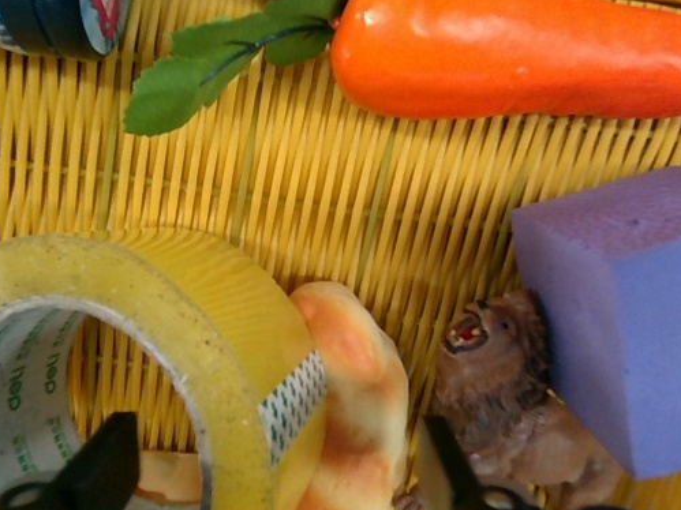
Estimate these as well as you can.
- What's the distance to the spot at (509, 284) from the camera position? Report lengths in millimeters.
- About 186 millimeters.
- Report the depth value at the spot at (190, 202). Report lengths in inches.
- Maybe 7 inches.
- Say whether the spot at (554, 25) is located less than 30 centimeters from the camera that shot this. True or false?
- true
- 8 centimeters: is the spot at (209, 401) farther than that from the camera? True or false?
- true
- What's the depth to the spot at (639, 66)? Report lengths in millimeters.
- Maybe 142 millimeters.
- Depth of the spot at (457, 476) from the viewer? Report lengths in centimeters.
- Somewhere near 12 centimeters.
